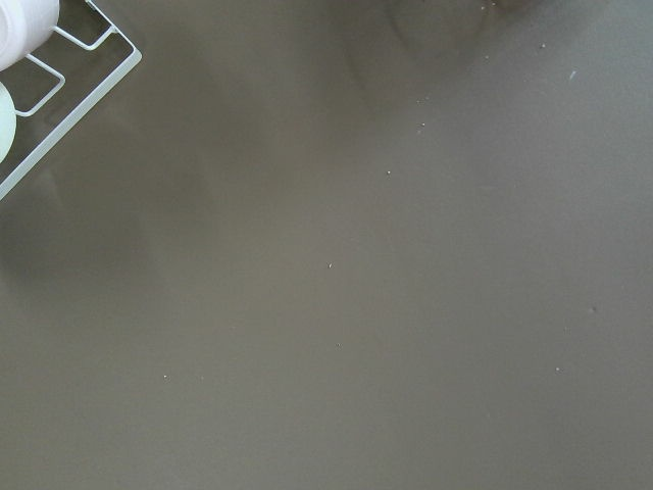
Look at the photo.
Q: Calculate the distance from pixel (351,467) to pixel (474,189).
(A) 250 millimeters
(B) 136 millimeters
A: (A)
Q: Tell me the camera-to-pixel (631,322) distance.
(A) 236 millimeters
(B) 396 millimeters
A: (B)
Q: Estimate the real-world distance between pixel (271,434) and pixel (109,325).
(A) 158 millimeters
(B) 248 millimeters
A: (A)
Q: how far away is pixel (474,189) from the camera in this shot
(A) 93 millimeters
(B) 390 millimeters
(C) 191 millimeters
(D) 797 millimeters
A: (B)
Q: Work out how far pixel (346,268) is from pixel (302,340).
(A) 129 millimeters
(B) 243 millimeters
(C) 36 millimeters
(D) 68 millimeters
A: (D)
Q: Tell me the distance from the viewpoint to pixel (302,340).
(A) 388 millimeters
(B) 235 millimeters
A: (A)
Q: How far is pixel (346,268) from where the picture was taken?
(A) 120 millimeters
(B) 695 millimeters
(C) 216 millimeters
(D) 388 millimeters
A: (D)
